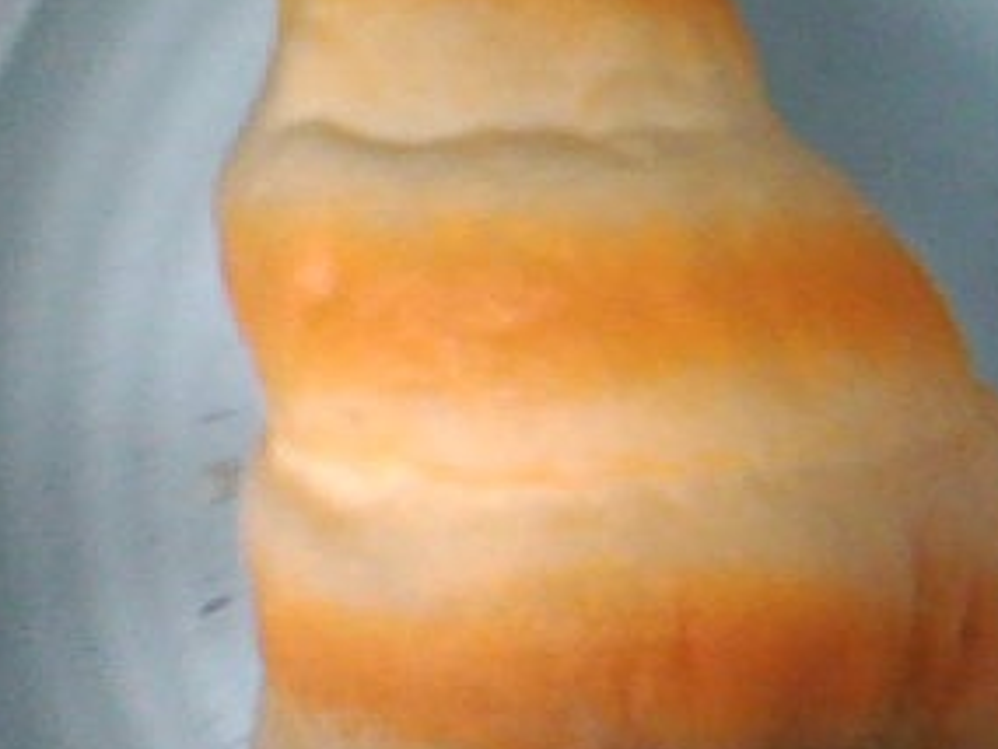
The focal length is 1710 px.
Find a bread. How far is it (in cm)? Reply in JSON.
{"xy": [649, 498], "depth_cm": 11.1}
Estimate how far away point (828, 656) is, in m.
0.111
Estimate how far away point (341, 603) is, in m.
0.113
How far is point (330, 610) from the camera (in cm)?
11.4
